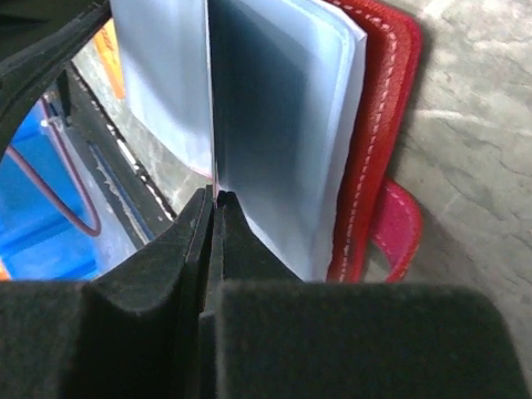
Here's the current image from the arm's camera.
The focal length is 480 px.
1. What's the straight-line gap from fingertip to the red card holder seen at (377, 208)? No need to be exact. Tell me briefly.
Approximately 5 centimetres.
